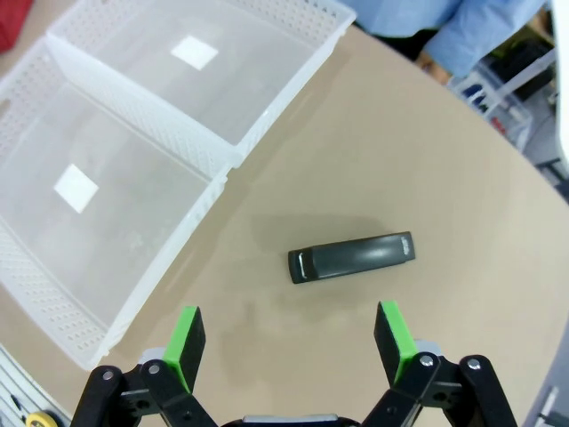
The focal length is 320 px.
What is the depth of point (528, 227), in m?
0.35
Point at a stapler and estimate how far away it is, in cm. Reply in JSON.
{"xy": [350, 257], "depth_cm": 26.6}
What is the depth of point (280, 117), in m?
0.34
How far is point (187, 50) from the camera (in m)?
0.34
